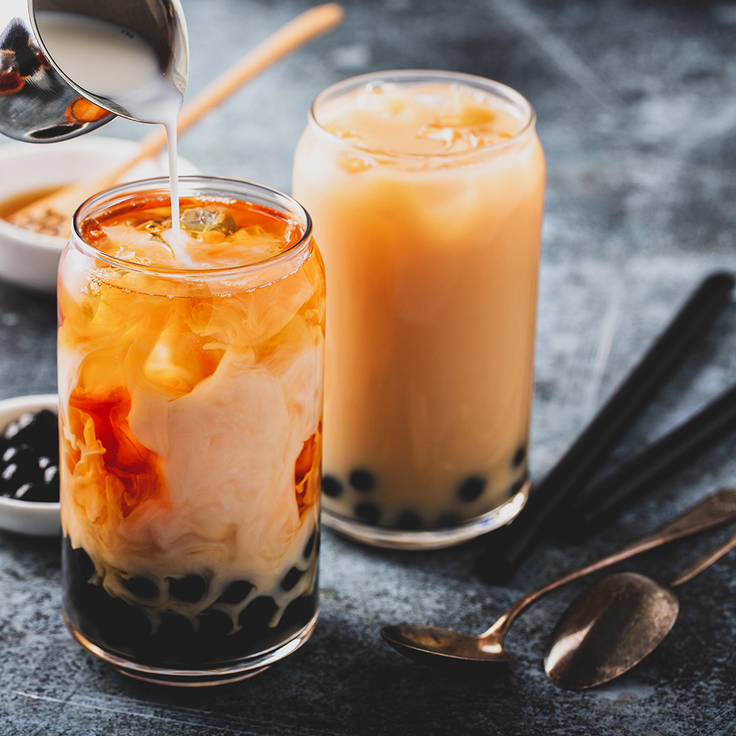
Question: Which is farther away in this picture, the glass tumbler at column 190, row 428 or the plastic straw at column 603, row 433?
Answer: plastic straw

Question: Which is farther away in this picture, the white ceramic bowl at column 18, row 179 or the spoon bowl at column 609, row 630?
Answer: white ceramic bowl

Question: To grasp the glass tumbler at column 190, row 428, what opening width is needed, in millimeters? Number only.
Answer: 64

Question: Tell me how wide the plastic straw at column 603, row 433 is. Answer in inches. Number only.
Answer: 0.4

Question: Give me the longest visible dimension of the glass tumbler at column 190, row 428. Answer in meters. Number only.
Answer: 0.128

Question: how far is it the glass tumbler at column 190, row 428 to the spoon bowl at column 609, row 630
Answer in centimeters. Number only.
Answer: 13.7

